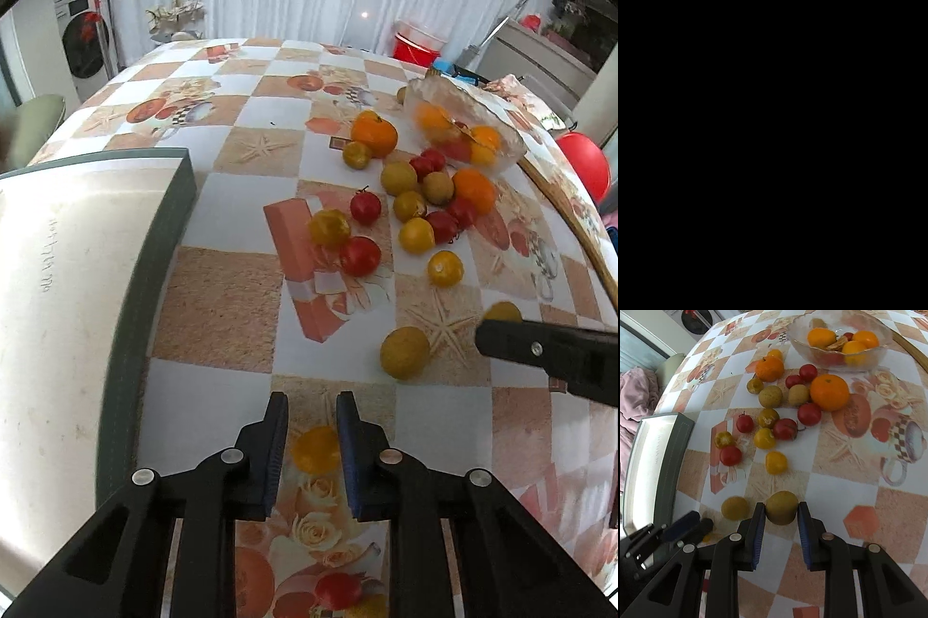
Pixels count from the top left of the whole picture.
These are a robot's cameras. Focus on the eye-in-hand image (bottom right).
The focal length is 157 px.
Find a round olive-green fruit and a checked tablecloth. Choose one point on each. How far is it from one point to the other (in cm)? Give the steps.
Round olive-green fruit: at (781, 507), depth ≈ 11.1 cm
Checked tablecloth: at (872, 498), depth ≈ 11.8 cm
Gap in the image plane ≈ 8.1 cm
Depth gap = 11.8 - 11.1 = 0.7 cm
Straight-line distance = √(gap in the image plane² + depth gap²) = √(8.1² + 0.7²) = 8.1 cm
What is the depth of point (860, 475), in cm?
12.7
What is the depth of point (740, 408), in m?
0.191
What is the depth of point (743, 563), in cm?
6.2
